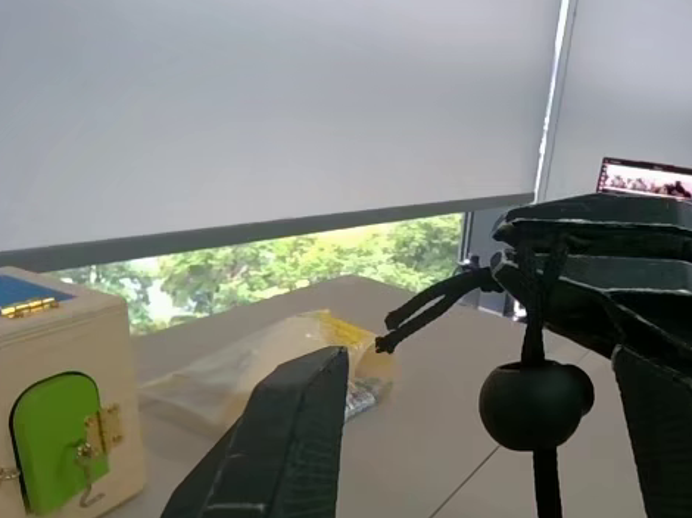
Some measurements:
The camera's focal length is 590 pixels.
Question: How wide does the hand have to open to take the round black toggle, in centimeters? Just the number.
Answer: 1.5

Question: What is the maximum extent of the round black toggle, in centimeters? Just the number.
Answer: 2.2

